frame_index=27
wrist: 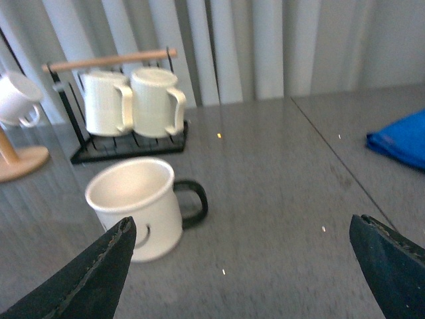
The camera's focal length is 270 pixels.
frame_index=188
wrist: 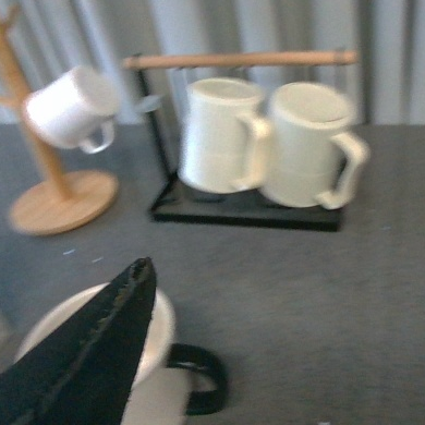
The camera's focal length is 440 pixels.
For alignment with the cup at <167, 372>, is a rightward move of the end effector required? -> No.
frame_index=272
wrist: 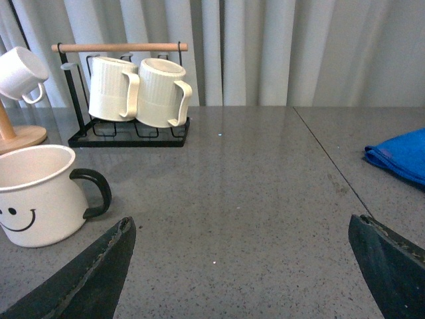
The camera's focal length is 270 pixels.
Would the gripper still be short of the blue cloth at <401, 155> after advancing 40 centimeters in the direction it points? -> No.
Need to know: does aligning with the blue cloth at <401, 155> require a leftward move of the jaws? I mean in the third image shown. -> No.
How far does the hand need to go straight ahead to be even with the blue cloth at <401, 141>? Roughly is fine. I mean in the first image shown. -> Along the tool axis, the blue cloth at <401, 141> sits beyond the tool tip by 30 centimeters.
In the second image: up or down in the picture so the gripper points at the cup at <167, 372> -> To point right at the cup at <167, 372>, the image-frame shift for the gripper is down.
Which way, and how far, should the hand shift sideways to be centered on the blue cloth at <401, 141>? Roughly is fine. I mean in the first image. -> The arm's lateral step to align the jaws with the blue cloth at <401, 141> is 29 centimeters right.
